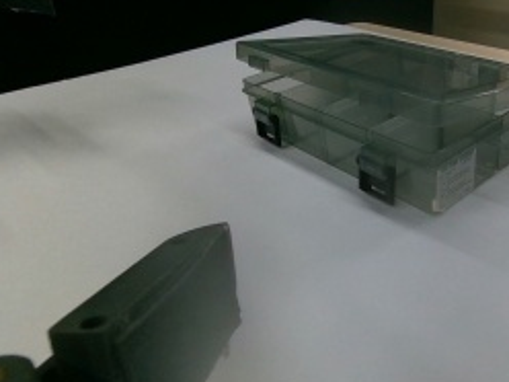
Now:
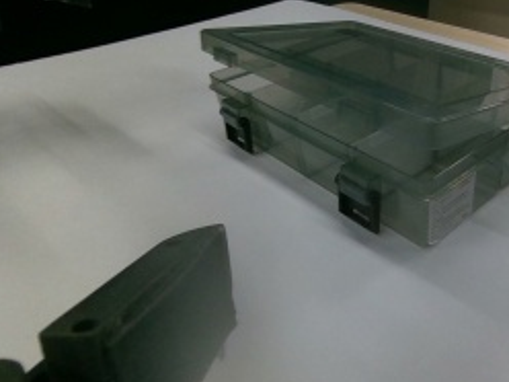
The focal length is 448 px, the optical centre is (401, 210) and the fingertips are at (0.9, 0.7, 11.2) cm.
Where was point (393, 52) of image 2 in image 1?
[401, 59]
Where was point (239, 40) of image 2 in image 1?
[271, 49]
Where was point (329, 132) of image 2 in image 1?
[350, 120]
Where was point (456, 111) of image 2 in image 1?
[459, 96]
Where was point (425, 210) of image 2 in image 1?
[434, 179]
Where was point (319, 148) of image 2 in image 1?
[341, 135]
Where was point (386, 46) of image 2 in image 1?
[395, 54]
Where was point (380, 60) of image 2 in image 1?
[391, 65]
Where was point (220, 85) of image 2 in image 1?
[253, 88]
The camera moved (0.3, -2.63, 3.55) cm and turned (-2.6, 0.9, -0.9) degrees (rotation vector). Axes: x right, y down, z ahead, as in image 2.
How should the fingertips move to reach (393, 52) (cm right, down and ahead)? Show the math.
In image 1: (401, 59)
Lens distortion: small
Without the rotation = (401, 59) rotated by (2.6, -0.9, 0.9) degrees = (396, 36)
Shift in y = 36 - 52 = -16 px
Pixels from centre = 36 - 210 = -174 px
Depth = (focal length * move down - pixels from centre * move ahead) / shift = (448 * (-2.63) - (-174) * 3.55) / (-16) = (-1178.24 - (-617.7)) / (-16) = -560.54 / (-16) = 35.0 cm
Right of the camera = (x - centre x) * depth / focal length = (393 - 401) * 35.0 / 448 = -0.6 cm
Down from the camera = (y - centre y) * depth / focal length = (52 - 210) * 35.0 / 448 = -12.3 cm
Offset = (right, down, depth) - fingertips = (-0.6, -12.3, 35.0) - (0.9, 0.7, 11.2) = (-1.5, -13.0, 23.8) cm
Between the fingers? no
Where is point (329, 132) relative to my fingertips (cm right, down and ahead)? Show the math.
In image 1: (350, 120)
Lens distortion: small
Without the rotation = (350, 120) rotated by (2.6, -0.9, 0.9) degrees = (344, 98)
Shift in y = 98 - 132 = -34 px
Pixels from centre = 98 - 210 = -112 px
Depth = (focal length * move down - pixels from centre * move ahead) / shift = (448 * (-2.63) - (-112) * 3.55) / (-34) = (-1178.24 - (-397.6)) / (-34) = -780.64 / (-34) = 23.0 cm
Right of the camera = (x - centre x) * depth / focal length = (329 - 401) * 23.0 / 448 = -3.7 cm
Down from the camera = (y - centre y) * depth / focal length = (132 - 210) * 23.0 / 448 = -4.0 cm
Offset = (right, down, depth) - fingertips = (-3.7, -4.0, 23.0) - (0.9, 0.7, 11.2) = (-4.6, -4.7, 11.8) cm
Between the fingers? no
